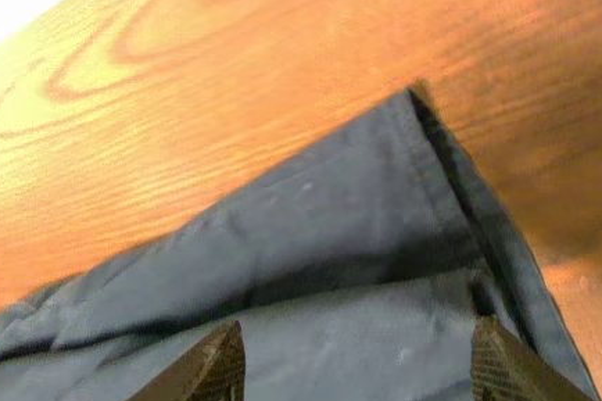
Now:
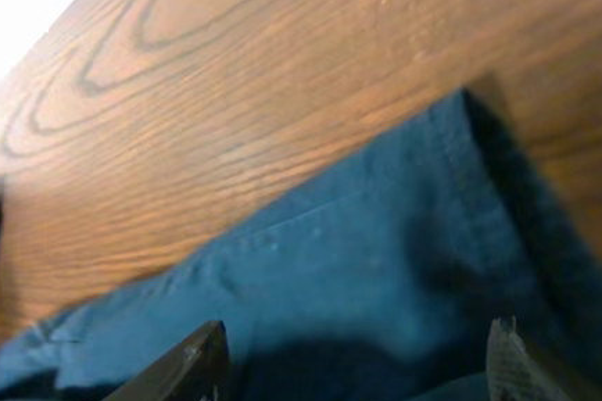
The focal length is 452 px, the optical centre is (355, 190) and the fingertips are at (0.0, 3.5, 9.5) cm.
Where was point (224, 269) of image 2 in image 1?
[232, 219]
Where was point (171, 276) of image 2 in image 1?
[180, 232]
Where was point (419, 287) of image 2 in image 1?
[383, 211]
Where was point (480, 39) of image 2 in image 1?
[414, 58]
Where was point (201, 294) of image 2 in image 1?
[213, 240]
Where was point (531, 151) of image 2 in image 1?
[448, 126]
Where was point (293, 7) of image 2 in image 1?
[273, 33]
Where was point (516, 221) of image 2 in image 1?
[443, 165]
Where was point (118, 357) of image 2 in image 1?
[128, 304]
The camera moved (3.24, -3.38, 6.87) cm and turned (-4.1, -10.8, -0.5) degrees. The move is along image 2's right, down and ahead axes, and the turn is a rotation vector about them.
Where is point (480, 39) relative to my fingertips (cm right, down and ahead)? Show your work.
Same point in image 1: (414, 58)
Lens distortion: small
With the camera's turn undone = (414, 58) rotated by (4.1, 10.8, 0.5) degrees = (508, 16)
Disparity in x = 508 - 480 = 28 px
Pixels from centre = 508 - 355 = 153 px
Depth = (focal length × move right - pixels from centre × move ahead) / disparity = (452 × 3.24 - 153 × 6.87) / 28 = (1464.48 - 1051.11) / 28 = 413.37 / 28 = 14.8 cm
Right of the camera = (x - centre x) × depth / focal length = (480 - 355) × 14.8 / 452 = 4.1 cm
Down from the camera = (y - centre y) × depth / focal length = (39 - 190) × 14.8 / 452 = -4.9 cm
From the fingertips = (right, down, depth) - fingertips = (4.1, -4.9, 14.8) - (0.0, 3.5, 9.5) = (4.1, -8.4, 5.3) cm
Would the fingertips close on that exact spot? no
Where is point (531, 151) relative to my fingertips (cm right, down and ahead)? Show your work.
Same point in image 1: (448, 126)
Lens distortion: small
With the camera's turn undone = (448, 126) rotated by (4.1, 10.8, 0.5) degrees = (544, 89)
Disparity in y = 89 - 151 = -62 px
Pixels from centre = 89 - 190 = -101 px
Depth = (focal length × move down - pixels from centre × move ahead) / disparity = (452 × (-3.38) - (-101) × 6.87) / (-62) = (-1527.76 - (-693.87)) / (-62) = -833.89 / (-62) = 13.4 cm
Right of the camera = (x - centre x) × depth / focal length = (531 - 355) × 13.4 / 452 = 5.2 cm
Down from the camera = (y - centre y) × depth / focal length = (151 - 190) × 13.4 / 452 = -1.2 cm
From the fingertips = (right, down, depth) - fingertips = (5.2, -1.2, 13.4) - (0.0, 3.5, 9.5) = (5.2, -4.7, 3.9) cm
Would the fingertips close on that exact spot? no
